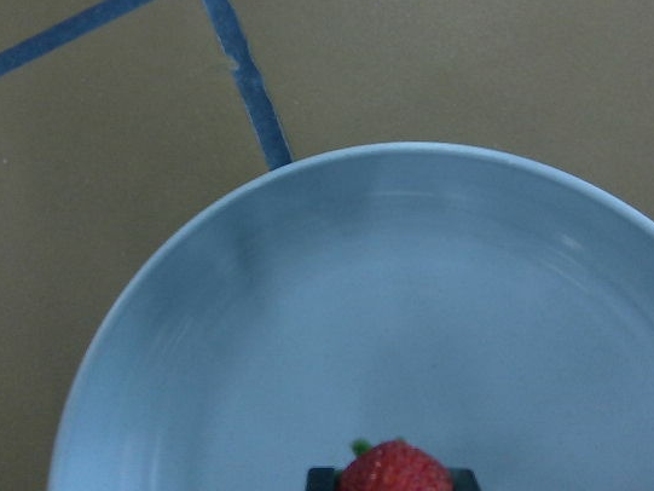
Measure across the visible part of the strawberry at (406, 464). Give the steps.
Real size ≈ 2.3 cm
Endpoints: (349, 464), (441, 464)
Size in the image = 441 − 349 = 92 px
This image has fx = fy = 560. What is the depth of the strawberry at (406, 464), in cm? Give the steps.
Depth = focal length × real size ÷ size in the image = 560 × 2.3 ÷ 92 = 14.0 cm
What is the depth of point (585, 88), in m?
0.18
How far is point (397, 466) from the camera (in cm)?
13.2
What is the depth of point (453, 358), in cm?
16.9
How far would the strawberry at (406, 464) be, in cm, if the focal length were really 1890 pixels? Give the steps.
Depth = focal length × real size ÷ size in the image = 1890 × 2.3 ÷ 92 = 47.2 cm
